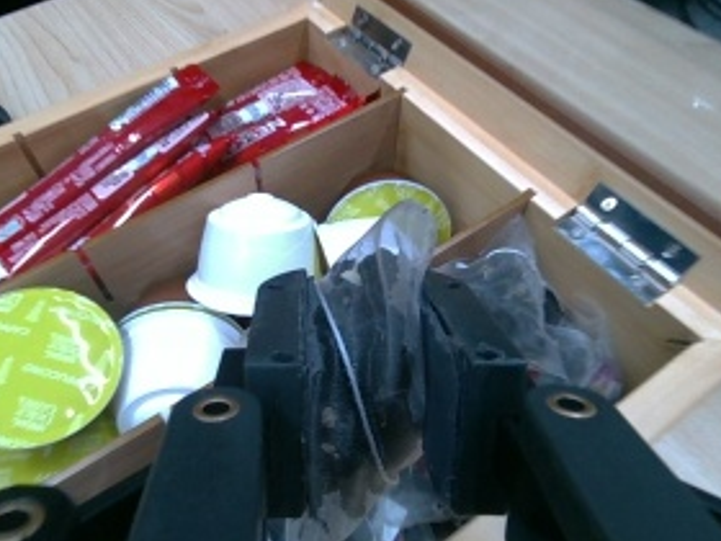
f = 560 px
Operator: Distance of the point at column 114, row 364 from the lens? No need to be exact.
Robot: 169 mm
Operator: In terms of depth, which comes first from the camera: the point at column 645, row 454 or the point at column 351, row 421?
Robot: The point at column 645, row 454
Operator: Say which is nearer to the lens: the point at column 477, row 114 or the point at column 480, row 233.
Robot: The point at column 480, row 233
